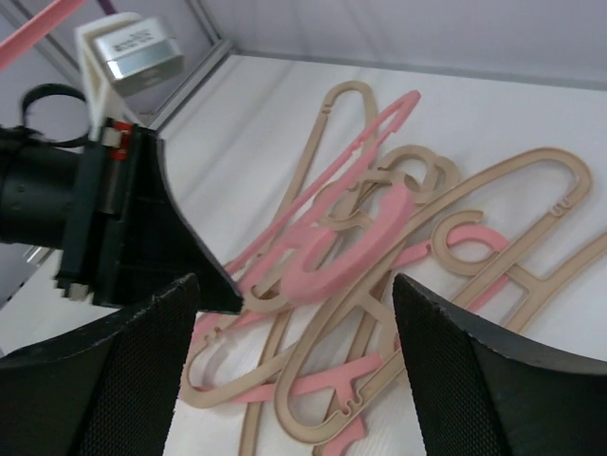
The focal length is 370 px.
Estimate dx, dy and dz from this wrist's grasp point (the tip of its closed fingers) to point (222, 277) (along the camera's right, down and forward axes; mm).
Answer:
(-47, 9, 82)

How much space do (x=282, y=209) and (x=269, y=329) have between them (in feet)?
0.55

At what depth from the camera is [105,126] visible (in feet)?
0.61

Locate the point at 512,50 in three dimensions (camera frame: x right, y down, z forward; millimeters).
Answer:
(290, -250, 510)

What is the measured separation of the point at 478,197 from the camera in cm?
43.3

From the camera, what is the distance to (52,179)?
0.19 meters

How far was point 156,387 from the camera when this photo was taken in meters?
0.11

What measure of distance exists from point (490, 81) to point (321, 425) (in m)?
0.51

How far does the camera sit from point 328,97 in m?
0.63

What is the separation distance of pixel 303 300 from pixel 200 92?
565 mm

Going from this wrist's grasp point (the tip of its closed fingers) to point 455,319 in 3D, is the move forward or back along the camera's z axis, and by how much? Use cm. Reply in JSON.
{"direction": "back", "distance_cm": 5.1}

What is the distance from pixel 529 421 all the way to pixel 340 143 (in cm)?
52.5

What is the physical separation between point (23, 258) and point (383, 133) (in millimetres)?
677

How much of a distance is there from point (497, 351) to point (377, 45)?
0.66 meters

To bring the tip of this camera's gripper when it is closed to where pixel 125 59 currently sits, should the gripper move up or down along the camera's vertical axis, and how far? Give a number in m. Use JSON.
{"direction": "up", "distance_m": 0.108}

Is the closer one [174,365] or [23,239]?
[174,365]

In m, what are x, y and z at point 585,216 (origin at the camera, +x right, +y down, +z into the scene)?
(0.293, -0.016, 0.382)

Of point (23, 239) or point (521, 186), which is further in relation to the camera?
point (521, 186)

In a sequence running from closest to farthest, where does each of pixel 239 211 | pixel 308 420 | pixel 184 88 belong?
pixel 308 420 < pixel 239 211 < pixel 184 88

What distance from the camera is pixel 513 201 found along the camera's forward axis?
0.41 metres

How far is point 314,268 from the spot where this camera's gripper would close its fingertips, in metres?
0.29

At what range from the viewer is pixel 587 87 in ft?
1.57

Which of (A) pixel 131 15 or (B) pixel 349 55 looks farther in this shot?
(B) pixel 349 55

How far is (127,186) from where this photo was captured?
19.4 centimetres

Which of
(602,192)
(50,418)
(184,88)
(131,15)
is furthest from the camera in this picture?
(184,88)

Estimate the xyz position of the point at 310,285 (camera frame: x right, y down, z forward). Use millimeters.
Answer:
(8, 61, 422)

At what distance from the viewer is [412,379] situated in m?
0.13
